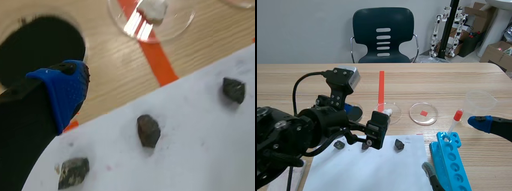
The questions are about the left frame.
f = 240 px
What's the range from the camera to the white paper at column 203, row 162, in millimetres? Approx. 215 millimetres
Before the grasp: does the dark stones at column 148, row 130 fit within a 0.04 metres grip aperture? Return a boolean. True
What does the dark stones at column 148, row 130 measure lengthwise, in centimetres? Approx. 2.9 centimetres
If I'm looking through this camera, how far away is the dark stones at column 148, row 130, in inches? Approx. 7.7 inches
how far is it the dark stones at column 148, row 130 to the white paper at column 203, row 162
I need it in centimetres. Approx. 6.3 centimetres
